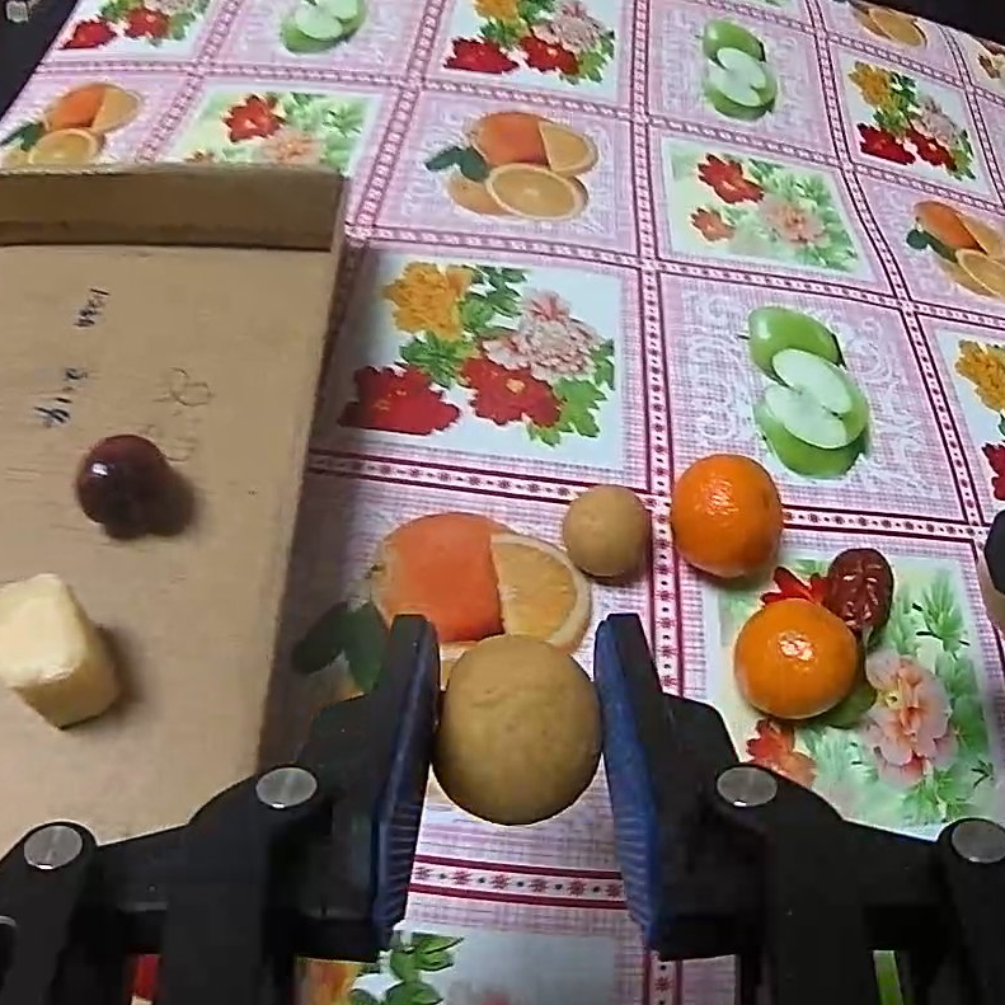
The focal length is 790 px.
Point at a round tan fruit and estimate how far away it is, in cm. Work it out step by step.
Pixel: (605, 529)
Edge pixels: (606, 485), (606, 580)
Size in the image = 580 - 485 = 95 px
True size ≈ 2.7 cm
Distance = focal length · true size / size in the image = 790 · 2.7 / 95 = 22.5 cm
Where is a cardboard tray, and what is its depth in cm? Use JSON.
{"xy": [19, 317], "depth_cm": 26.9}
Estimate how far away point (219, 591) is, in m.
0.209
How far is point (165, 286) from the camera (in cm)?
28.8
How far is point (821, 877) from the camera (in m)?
0.064
